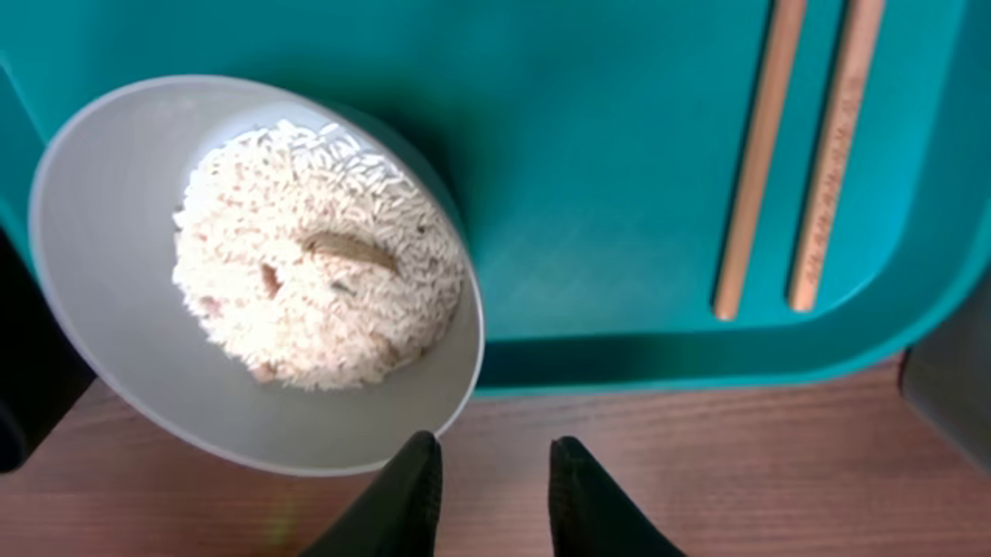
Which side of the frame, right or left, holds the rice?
left
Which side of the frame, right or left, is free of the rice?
right
